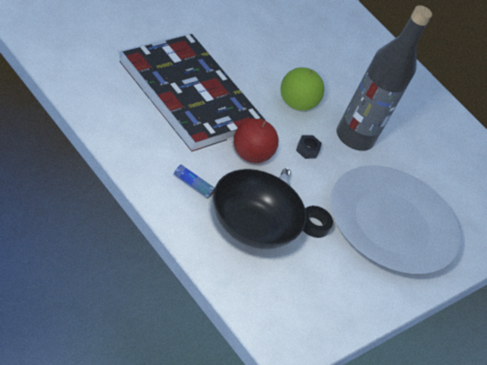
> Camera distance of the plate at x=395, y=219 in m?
2.02 m
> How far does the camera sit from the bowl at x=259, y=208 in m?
1.93 m
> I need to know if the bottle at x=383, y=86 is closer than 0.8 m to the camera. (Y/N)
N
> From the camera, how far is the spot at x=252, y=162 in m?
1.98 m
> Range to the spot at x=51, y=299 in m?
2.83 m
